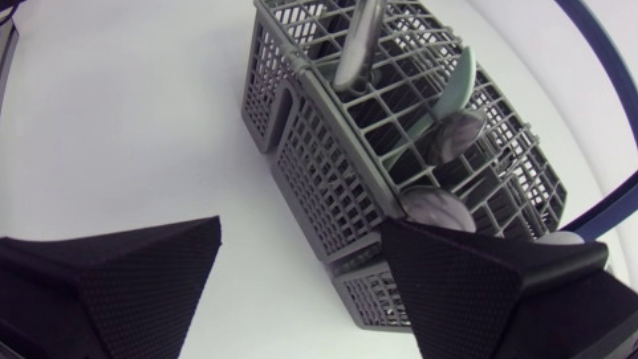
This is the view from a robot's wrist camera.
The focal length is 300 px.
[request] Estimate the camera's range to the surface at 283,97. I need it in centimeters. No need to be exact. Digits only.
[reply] 17
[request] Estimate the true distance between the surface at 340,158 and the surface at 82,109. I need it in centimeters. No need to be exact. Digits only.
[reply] 24
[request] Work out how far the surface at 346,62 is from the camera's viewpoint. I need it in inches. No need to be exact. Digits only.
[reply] 5
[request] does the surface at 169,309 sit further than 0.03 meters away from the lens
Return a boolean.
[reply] True
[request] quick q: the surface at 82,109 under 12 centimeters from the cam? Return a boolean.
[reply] False
